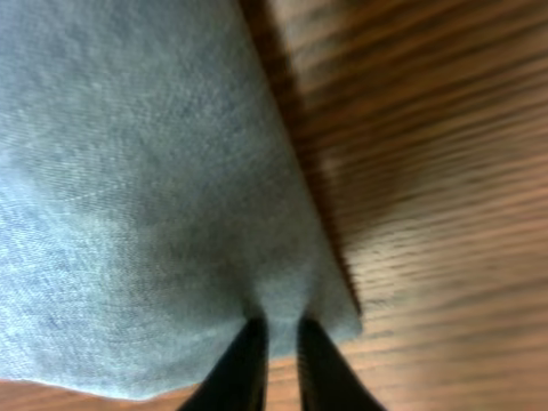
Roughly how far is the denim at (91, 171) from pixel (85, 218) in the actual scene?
Somewhere around 1.4 cm.
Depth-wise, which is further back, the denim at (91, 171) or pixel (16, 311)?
Pixel (16, 311), I'd say.
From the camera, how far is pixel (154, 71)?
Maybe 7.2 cm.
